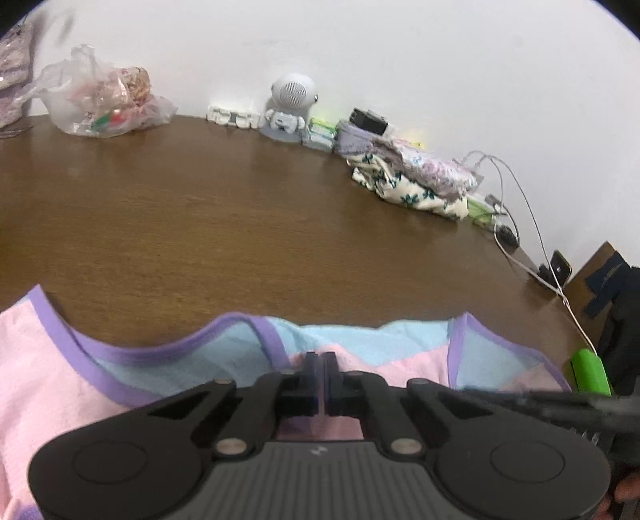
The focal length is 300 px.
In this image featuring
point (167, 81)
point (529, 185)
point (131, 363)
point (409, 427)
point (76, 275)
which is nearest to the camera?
point (409, 427)

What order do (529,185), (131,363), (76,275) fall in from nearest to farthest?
(131,363)
(76,275)
(529,185)

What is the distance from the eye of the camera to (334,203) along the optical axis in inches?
14.18

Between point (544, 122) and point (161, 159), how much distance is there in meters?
0.89

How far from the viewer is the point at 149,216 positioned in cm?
22.7

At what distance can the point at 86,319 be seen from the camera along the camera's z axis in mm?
142

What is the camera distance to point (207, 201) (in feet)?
0.89

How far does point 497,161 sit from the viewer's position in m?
0.63

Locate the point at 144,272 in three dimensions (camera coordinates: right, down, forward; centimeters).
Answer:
(-12.4, -1.2, 18.4)

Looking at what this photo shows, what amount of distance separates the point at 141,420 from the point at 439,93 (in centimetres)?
70.8

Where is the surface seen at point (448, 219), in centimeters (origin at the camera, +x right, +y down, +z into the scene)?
(22.9, -12.6, 48.6)

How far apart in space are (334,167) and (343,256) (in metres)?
0.25

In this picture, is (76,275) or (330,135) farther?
(330,135)

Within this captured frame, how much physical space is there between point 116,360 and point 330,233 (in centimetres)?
23.1

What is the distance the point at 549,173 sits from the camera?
25.81 inches

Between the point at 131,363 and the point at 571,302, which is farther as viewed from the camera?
the point at 571,302

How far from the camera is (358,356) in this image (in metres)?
0.19

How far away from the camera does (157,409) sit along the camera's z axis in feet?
0.24

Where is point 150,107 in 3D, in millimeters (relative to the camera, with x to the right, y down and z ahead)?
(-268, -289, 349)

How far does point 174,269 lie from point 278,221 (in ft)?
0.40

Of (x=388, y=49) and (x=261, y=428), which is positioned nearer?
(x=261, y=428)

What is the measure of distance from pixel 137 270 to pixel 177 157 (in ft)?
0.71

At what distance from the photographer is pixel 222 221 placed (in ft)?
0.84
